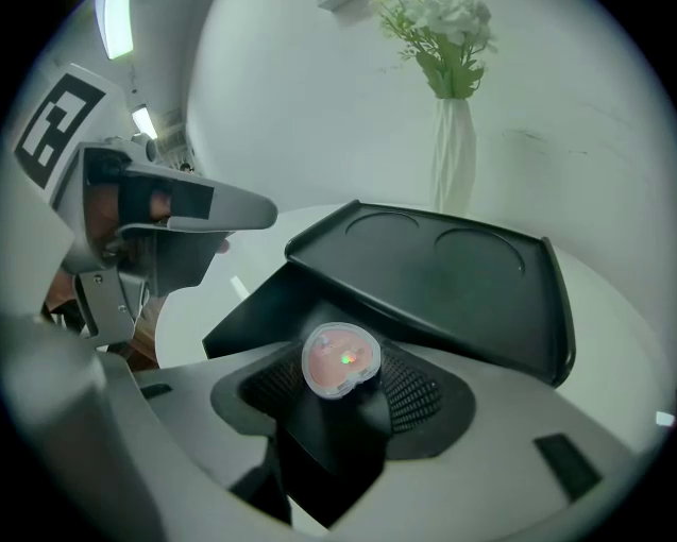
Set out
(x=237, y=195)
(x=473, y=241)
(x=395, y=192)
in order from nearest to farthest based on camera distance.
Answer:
1. (x=237, y=195)
2. (x=473, y=241)
3. (x=395, y=192)

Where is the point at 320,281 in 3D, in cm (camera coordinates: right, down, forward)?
(-1.6, 0.9, 14.4)

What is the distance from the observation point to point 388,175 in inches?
14.05

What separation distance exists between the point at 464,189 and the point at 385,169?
228 millimetres

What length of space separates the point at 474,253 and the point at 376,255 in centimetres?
8.9

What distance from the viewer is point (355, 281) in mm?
131

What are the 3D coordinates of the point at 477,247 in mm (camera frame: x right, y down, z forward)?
(128, -22, 119)

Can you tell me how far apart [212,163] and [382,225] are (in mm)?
2282

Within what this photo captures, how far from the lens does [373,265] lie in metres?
0.13

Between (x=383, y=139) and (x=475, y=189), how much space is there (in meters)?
0.23

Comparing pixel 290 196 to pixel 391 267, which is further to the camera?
pixel 290 196

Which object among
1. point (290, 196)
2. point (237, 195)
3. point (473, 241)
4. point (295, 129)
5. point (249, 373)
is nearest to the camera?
point (249, 373)

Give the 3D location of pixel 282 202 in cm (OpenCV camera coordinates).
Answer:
(-30.8, -37.3, 81.1)

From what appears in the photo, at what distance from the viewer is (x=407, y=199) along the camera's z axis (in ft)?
1.19

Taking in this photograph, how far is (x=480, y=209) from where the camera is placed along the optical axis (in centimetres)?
25.5

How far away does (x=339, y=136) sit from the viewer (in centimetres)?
36.7

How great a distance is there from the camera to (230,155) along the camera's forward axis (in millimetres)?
945

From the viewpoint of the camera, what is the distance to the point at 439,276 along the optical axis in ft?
0.36

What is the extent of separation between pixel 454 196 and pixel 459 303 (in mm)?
188

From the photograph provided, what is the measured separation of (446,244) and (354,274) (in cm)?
9.2

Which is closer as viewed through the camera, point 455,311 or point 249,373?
point 249,373

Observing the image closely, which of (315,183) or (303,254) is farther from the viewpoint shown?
(315,183)

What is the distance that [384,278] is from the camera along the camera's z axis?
0.12m
